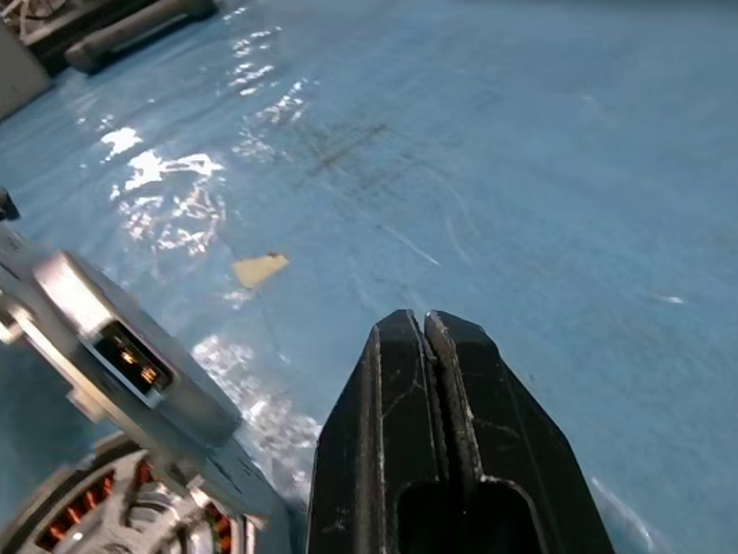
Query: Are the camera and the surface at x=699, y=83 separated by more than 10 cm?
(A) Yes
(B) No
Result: A
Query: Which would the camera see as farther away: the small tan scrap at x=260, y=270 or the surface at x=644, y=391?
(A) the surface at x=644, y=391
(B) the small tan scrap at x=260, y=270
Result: B
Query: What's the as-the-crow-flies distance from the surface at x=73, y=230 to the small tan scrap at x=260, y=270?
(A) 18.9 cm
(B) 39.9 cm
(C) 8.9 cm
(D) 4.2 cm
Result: A
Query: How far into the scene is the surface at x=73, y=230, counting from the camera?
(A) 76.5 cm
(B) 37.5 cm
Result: B
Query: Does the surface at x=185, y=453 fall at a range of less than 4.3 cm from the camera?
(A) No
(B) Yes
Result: A
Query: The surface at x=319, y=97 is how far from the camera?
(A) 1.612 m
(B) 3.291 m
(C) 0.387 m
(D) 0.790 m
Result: C
